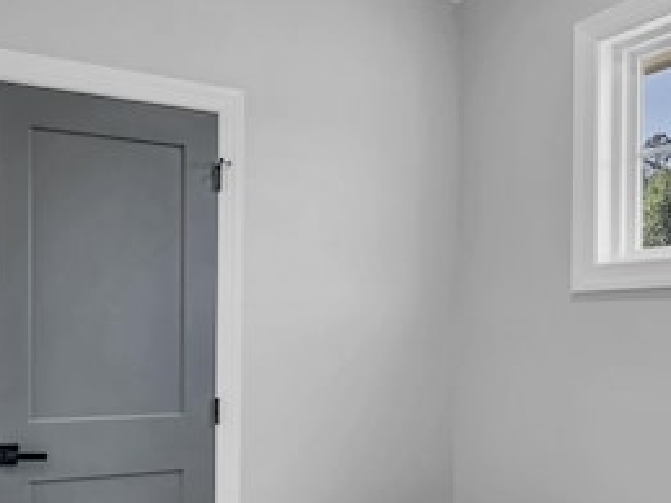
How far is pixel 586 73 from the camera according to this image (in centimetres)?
279

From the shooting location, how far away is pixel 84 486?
2.24 m

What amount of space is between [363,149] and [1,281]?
1460 mm

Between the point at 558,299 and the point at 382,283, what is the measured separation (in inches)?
24.6

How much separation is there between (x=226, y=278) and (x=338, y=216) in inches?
21.2

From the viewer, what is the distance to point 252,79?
2743 millimetres

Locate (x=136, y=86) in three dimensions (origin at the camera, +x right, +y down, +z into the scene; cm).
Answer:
(-65, -52, 245)

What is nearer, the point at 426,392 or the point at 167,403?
the point at 167,403

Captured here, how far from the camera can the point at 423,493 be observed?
302cm

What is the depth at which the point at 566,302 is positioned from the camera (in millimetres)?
2778

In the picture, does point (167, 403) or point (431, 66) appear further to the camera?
point (431, 66)

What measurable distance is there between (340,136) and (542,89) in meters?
0.72

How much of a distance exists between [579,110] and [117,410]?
1.84 m

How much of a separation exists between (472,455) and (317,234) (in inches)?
42.5

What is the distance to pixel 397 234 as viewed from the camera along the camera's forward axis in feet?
10.1

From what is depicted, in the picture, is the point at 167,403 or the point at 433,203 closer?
the point at 167,403

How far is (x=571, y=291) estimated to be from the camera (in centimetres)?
275

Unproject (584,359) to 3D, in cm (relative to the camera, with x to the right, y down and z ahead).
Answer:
(81, 37, 270)

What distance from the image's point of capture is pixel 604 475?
258cm

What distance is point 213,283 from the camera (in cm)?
256

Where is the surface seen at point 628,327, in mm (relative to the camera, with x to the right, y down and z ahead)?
(906, 257, 2579)
